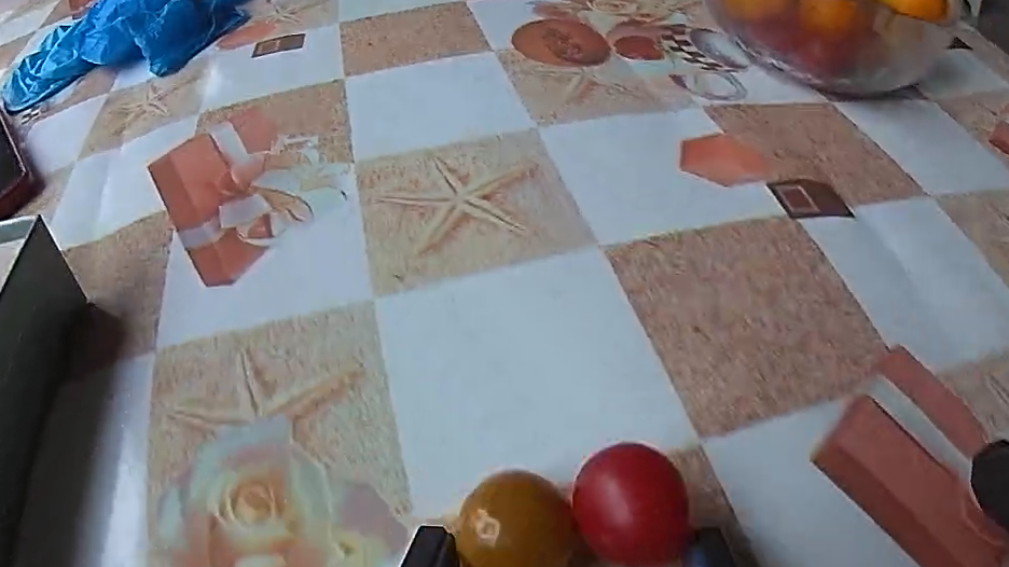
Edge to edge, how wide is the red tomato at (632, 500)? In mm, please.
20 millimetres wide.

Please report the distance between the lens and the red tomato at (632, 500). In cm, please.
Its depth is about 11.1 centimetres.

